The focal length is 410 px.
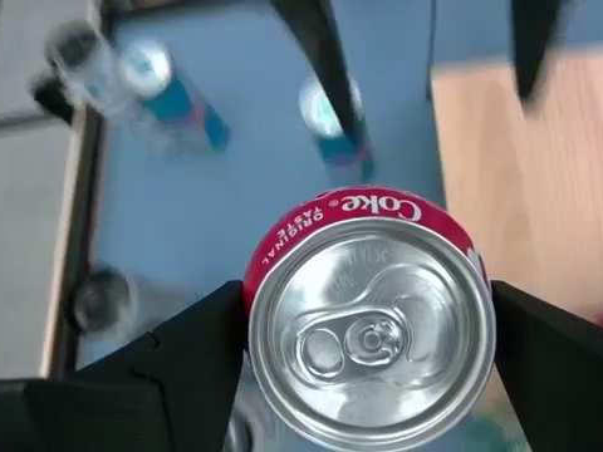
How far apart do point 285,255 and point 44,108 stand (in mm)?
635

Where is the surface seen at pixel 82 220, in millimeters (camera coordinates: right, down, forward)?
(-267, -7, 514)

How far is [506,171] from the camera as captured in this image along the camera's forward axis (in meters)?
0.377

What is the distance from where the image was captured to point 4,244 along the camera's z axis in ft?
5.262

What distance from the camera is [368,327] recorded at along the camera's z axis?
3.44 inches

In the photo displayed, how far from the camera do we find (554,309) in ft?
0.271

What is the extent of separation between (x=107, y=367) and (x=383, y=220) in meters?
0.057

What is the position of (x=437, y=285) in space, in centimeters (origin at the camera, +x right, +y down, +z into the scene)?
(3.0, 1.3, 8.7)

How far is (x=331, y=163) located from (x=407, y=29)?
0.234 metres

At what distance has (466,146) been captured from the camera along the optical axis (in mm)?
394

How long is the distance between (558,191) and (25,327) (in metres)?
1.692

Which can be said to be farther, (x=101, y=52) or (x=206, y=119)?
(x=206, y=119)

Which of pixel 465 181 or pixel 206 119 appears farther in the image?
pixel 206 119

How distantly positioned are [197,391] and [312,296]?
2.9 centimetres

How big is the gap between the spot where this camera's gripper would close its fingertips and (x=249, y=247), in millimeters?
365

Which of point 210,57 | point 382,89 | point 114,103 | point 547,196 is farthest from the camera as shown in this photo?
point 210,57

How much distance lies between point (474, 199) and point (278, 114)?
0.261 metres

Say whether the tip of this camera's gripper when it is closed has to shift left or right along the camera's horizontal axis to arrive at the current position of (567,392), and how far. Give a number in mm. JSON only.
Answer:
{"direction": "right", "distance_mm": 31}

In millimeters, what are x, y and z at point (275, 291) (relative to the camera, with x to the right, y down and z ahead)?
(-5, 14, 88)

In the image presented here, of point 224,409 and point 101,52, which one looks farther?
point 101,52

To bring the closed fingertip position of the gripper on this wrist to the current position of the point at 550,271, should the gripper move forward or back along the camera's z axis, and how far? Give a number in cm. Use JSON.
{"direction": "forward", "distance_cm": 23.2}

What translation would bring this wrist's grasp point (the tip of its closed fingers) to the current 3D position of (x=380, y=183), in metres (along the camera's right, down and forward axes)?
(0.071, -0.067, 0.344)

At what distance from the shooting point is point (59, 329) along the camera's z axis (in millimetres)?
471

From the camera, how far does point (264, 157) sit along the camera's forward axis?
49.7 cm

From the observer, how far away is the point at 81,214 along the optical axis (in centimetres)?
51.6

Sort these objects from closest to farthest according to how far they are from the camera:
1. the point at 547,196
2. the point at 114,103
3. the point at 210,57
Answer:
the point at 547,196
the point at 114,103
the point at 210,57

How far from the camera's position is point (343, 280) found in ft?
0.287
